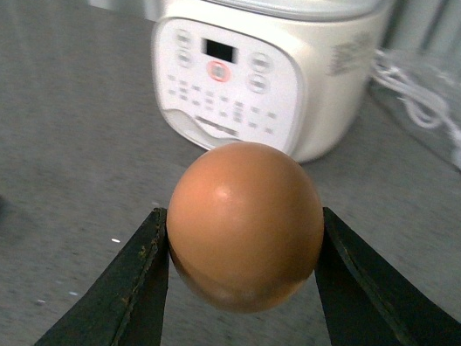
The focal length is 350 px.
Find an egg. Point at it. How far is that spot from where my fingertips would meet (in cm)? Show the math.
Where the fingertips would meet: pixel (232, 219), depth: about 10.0 cm
Egg: pixel (245, 224), depth: about 7.7 cm
Ahead = object depth - fingertip depth = 7.7 - 10.0 = -2.3 cm
Right of the fingertips: about 0.1 cm
Down from the fingertips: about -0.4 cm
Straight-line distance = sqrt(ahead^2 + right^2 + down^2) = sqrt((-2.3)^2 + 0.1^2 + (-0.4)^2) = 2.3 cm
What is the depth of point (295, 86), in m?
0.267
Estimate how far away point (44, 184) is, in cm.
35.3
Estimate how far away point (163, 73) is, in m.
0.350
